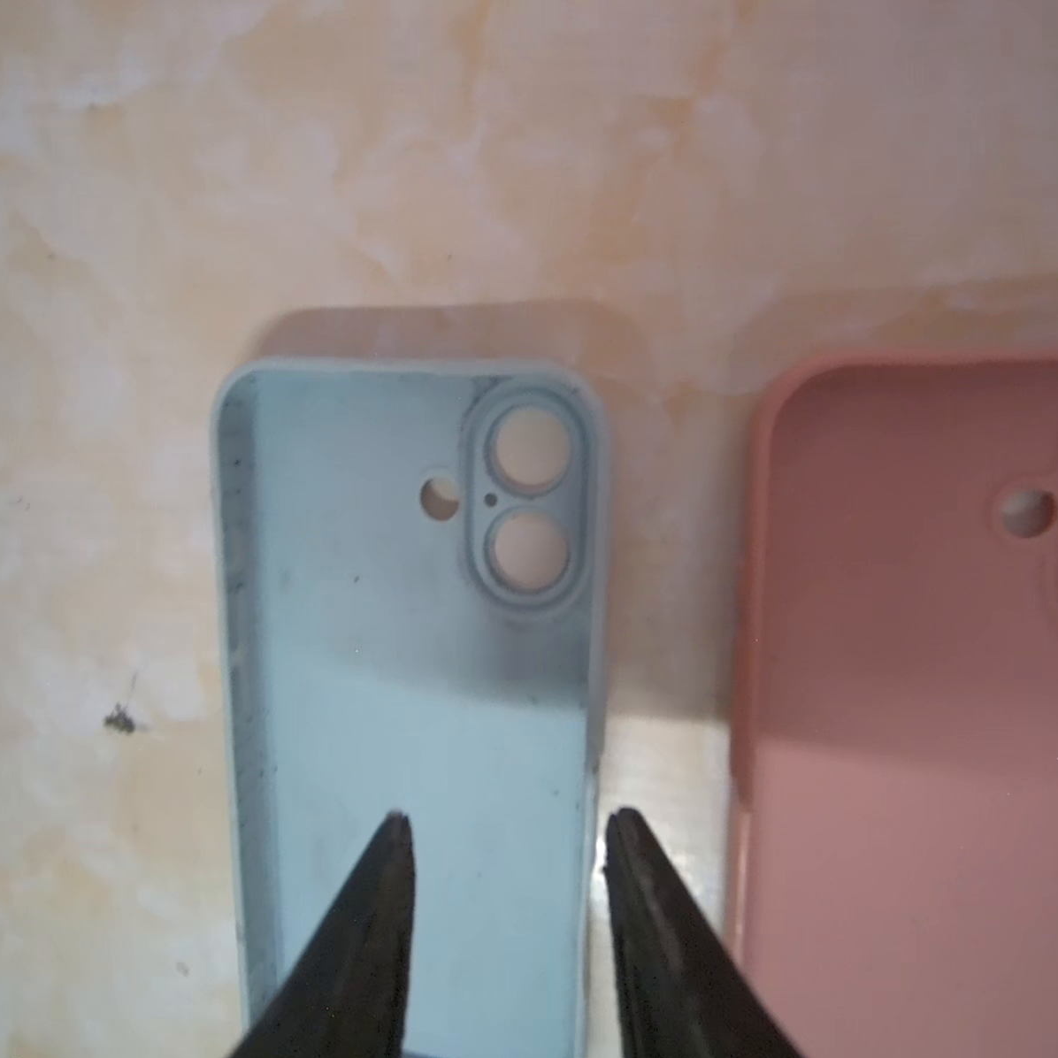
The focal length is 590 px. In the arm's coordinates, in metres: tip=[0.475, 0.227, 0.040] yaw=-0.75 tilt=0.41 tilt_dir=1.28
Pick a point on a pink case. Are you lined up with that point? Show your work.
Pink case: pixel (1016, 687)
Spot straight below the gripper: (535, 780)
Error right in the image ≈ 0.079 m
Error up in the image ≈ 0.023 m
Image right, in the arm's axes = (cos(yaw), sin(yaw)) = (cos(-0.75), sin(-0.75)) = (0.732, -0.682)
Image up, in the arm's axes = (-sin(yaw), cos(yaw)) = (0.682, 0.732)
Move = error right × image right + error up × image up = 0.079 × (0.732, -0.682) + 0.023 × (0.682, 0.732) = (0.074, -0.037) m
Target = tip + move = (0.475, 0.227) + (0.074, -0.037) = (0.549, 0.190) m
Distance to move = √(0.074² + (-0.037)²) = 0.083 m
Lined up (within 0.02 m)? 0.083 ≥ 0.02, so no
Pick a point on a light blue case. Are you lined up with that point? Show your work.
Light blue case: pixel (419, 687)
Spot straight below the gripper: (535, 780)
Error right in the image ≈ -0.023 m
Error up in the image ≈ 0.016 m
Image right, in the arm's axes = (cos(yaw), sin(yaw)) = (cos(-0.75), sin(-0.75)) = (0.732, -0.682)
Image up, in the arm's axes = (-sin(yaw), cos(yaw)) = (0.682, 0.732)
Move = error right × image right + error up × image up = -0.023 × (0.732, -0.682) + 0.016 × (0.682, 0.732) = (-0.006, 0.027) m
Target = tip + move = (0.475, 0.227) + (-0.006, 0.027) = (0.469, 0.254) m
Distance to move = √((-0.006)² + 0.027²) = 0.028 m
Lined up (within 0.02 m)? 0.028 ≥ 0.02, so no
